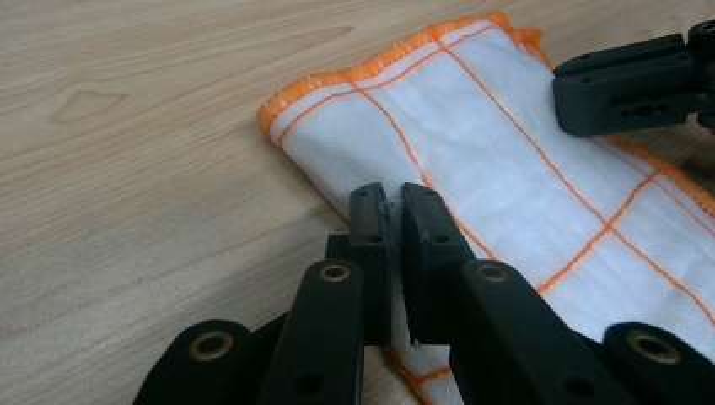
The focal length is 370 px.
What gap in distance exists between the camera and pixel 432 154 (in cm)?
11.1

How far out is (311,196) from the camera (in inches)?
4.55

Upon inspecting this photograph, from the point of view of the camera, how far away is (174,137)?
0.384 ft

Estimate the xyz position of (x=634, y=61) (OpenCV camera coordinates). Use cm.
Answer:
(9.9, -5.0, 13.0)

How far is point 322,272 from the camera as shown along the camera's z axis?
2.79 inches

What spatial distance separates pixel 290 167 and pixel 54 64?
3.39 inches

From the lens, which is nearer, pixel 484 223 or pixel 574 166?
pixel 484 223

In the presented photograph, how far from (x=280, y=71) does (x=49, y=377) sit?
0.371 ft

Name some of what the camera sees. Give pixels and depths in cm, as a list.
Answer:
- cloth (506, 169): 11.6 cm

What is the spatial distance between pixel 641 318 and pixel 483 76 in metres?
0.093

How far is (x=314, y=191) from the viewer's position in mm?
116

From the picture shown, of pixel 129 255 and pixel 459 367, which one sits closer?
pixel 459 367

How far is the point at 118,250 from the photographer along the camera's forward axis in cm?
9.8

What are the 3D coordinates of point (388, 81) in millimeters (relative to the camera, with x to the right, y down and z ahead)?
(11, -42, 126)

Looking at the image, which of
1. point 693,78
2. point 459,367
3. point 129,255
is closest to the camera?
point 459,367

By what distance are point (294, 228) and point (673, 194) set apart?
144 millimetres

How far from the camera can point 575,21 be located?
0.647 ft

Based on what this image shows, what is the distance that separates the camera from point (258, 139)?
0.123 m
